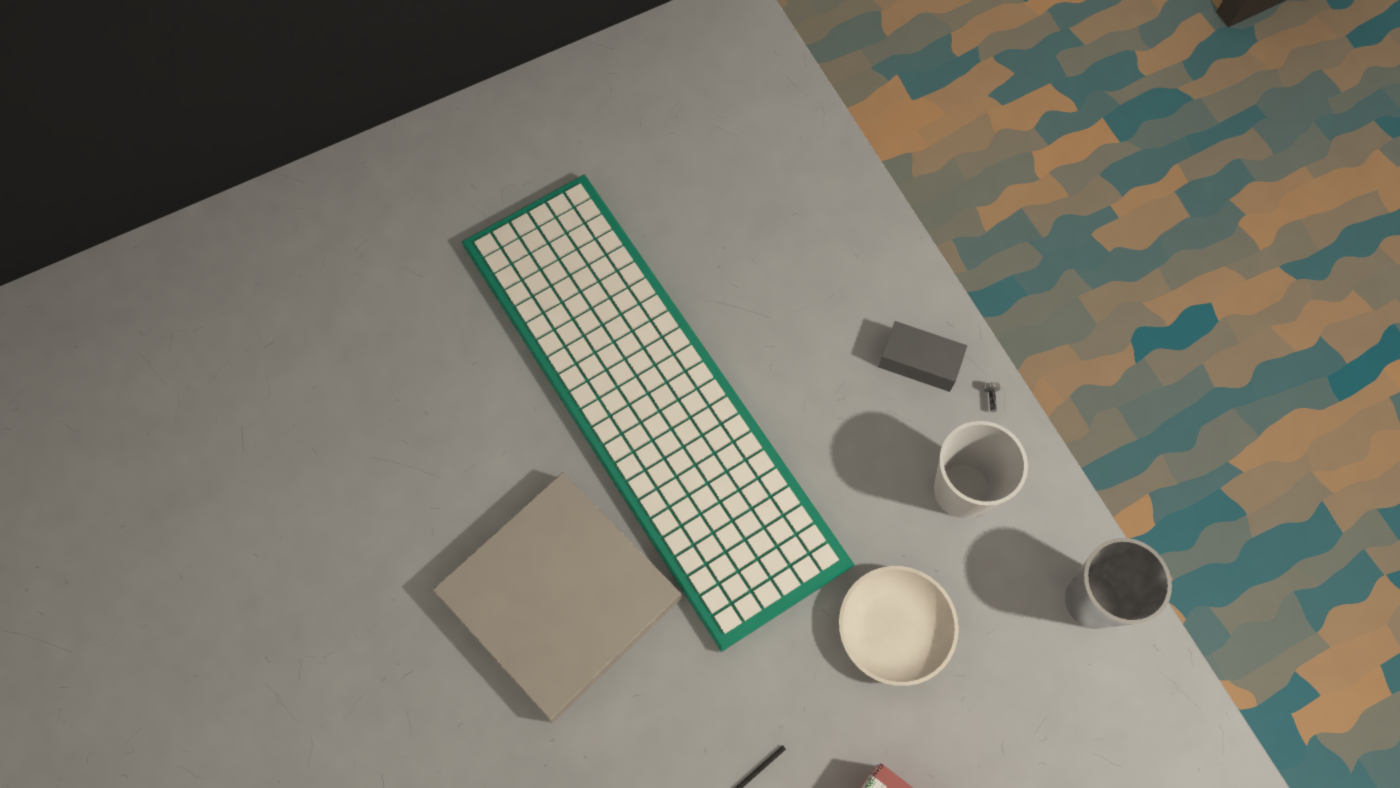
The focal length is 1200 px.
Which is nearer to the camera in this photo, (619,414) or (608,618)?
(608,618)

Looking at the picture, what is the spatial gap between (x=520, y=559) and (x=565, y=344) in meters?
0.195

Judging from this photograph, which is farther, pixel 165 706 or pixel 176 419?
pixel 176 419

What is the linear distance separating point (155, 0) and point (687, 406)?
20.28 inches

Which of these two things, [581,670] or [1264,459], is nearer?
[581,670]

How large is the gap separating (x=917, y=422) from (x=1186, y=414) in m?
0.915

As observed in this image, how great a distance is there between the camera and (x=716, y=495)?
3.282ft

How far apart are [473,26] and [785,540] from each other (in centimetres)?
53.9

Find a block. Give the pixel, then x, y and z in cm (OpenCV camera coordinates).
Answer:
(922, 356), at (19.1, -3.2, 103.0)

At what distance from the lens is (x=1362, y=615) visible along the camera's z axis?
1.677m

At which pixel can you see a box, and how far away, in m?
(557,596), 0.961 m

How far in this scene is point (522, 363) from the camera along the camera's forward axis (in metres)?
1.056

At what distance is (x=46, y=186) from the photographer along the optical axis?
1002 millimetres

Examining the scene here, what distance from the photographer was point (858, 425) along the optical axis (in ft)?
3.399

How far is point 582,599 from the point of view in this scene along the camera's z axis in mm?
960

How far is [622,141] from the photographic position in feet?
3.719

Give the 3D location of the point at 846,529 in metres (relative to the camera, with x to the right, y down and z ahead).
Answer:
(0.123, 0.114, 1.005)

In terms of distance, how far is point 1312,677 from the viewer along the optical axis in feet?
5.406

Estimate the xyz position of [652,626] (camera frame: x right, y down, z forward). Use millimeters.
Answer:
(-39, 189, 975)
